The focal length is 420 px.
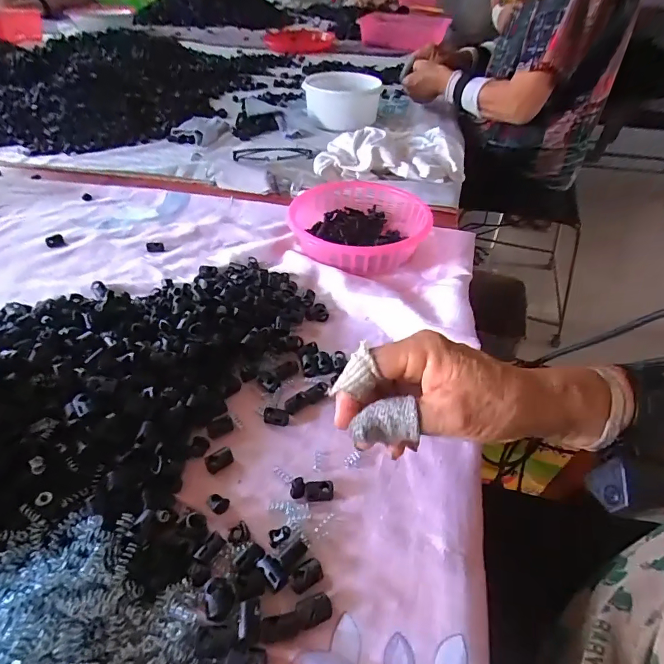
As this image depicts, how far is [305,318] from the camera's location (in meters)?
0.433

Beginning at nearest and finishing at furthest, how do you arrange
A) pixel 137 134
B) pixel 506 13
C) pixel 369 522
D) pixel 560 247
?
pixel 369 522 → pixel 137 134 → pixel 560 247 → pixel 506 13

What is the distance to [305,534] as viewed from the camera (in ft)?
0.900

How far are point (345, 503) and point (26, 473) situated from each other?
206 millimetres

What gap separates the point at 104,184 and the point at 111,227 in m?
0.137

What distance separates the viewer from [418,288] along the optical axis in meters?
0.469

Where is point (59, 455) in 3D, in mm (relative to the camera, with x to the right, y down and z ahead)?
(-181, 82, 281)

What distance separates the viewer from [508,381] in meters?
0.247

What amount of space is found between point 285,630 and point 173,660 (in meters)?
0.059

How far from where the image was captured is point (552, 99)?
82.8 cm

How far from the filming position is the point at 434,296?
0.433 metres

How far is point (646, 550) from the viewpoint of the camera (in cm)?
30.3

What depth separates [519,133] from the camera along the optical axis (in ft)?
3.002

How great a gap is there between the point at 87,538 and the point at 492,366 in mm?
258

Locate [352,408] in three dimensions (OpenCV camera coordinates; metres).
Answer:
(0.013, 0.047, 0.260)

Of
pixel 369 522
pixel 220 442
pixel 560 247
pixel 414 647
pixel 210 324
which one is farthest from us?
pixel 560 247

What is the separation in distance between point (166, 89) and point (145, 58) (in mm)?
189

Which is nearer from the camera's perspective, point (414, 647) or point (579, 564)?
point (414, 647)

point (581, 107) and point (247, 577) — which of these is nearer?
point (247, 577)

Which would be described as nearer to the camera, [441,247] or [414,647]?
[414,647]

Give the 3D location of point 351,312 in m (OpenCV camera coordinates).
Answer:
(0.020, -0.020, 0.439)

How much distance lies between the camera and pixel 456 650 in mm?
233

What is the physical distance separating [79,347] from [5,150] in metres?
0.679
